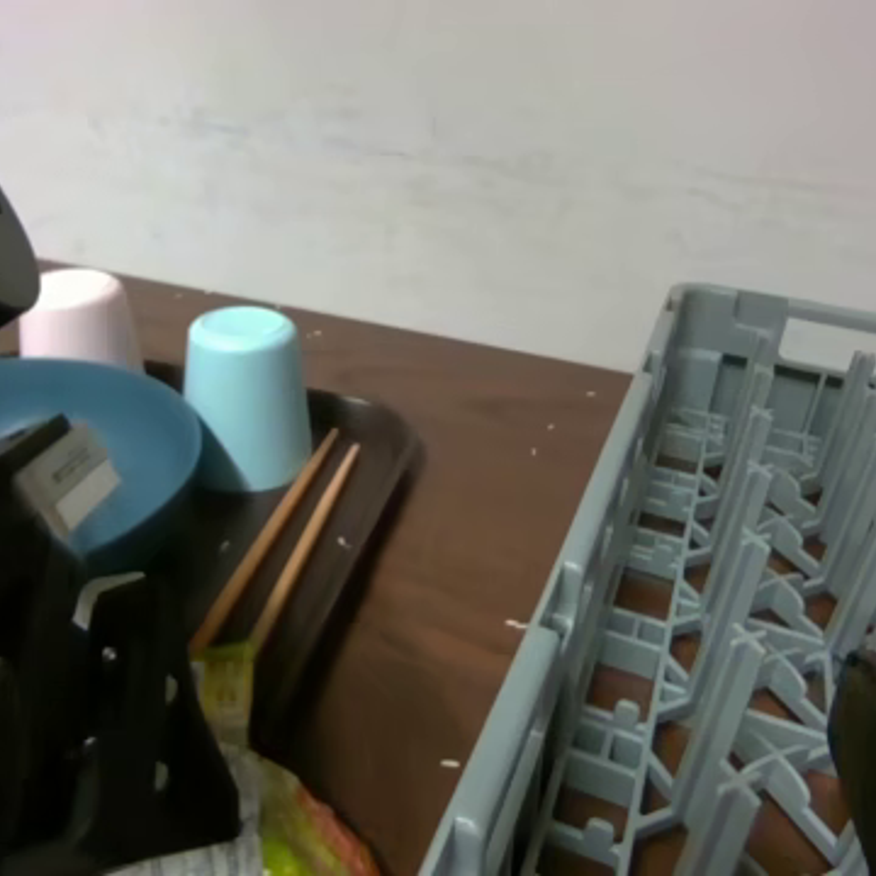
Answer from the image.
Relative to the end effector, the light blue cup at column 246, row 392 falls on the left.
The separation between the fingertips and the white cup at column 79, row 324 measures four hundred eleven millimetres.
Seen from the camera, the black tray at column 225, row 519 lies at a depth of four hundred nine millimetres.
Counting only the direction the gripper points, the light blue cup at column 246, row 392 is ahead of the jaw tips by three hundred seven millimetres.
